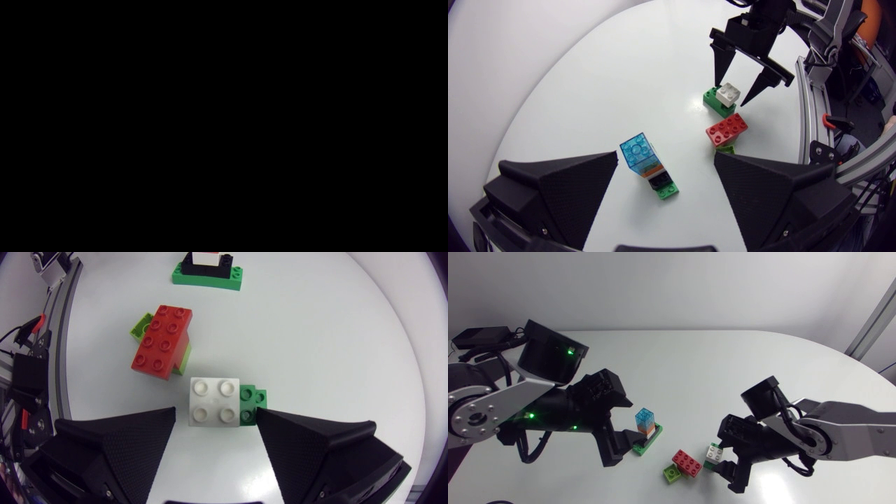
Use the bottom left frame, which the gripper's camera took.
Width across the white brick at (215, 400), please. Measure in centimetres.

3.2cm

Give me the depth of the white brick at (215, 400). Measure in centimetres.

9.9cm

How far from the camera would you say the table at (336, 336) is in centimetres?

18.8cm

